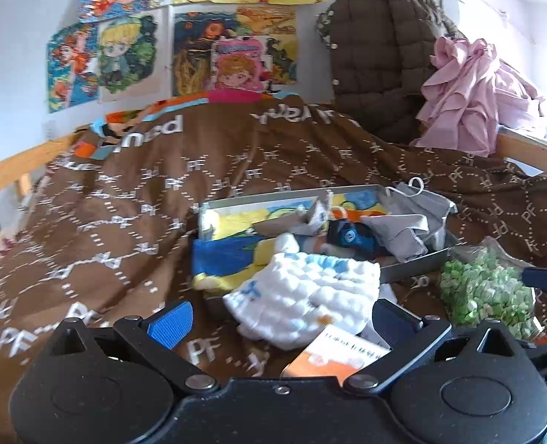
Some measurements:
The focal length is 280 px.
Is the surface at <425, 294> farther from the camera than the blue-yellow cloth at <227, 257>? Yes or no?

No.

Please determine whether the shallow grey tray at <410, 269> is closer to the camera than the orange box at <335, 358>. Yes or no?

No.

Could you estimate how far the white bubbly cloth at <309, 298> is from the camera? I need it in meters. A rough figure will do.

0.24

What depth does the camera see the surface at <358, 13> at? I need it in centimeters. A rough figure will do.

71

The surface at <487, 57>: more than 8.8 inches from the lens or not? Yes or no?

Yes.

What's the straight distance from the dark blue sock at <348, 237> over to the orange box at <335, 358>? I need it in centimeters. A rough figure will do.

16

